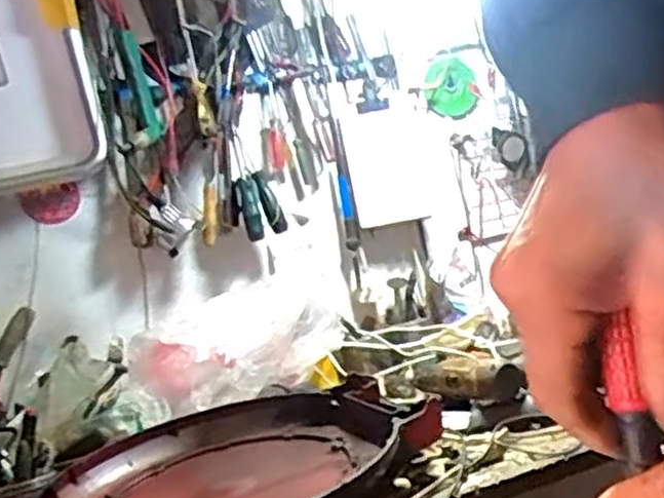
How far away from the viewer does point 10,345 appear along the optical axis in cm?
114.0

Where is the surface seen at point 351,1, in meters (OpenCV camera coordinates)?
(0.033, -0.409, 1.305)

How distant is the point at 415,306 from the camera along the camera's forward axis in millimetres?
1268

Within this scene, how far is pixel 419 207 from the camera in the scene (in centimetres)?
130.0

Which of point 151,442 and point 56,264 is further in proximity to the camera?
point 56,264

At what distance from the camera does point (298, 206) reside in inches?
50.02

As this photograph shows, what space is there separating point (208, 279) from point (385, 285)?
28.1cm

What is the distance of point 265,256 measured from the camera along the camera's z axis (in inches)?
48.27

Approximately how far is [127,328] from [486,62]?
720 mm

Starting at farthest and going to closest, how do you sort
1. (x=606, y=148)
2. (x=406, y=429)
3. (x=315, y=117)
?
1. (x=315, y=117)
2. (x=406, y=429)
3. (x=606, y=148)

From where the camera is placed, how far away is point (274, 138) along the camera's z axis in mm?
1245

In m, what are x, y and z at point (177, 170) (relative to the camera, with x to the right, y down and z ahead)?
(-0.227, -0.115, 1.183)

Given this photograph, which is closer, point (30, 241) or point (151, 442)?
point (151, 442)

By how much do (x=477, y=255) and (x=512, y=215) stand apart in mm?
104

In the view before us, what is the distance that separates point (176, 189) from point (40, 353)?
1.005ft

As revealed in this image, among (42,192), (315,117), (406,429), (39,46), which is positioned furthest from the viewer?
(315,117)

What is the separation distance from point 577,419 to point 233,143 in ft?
3.18

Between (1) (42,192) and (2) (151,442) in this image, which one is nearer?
(2) (151,442)

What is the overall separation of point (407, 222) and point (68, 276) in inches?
20.80

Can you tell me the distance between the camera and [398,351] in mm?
1206

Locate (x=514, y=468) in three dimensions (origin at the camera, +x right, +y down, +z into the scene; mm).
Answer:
(182, 219, 763)

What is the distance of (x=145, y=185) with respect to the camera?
3.813 feet

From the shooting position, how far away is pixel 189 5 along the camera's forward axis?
3.769 feet
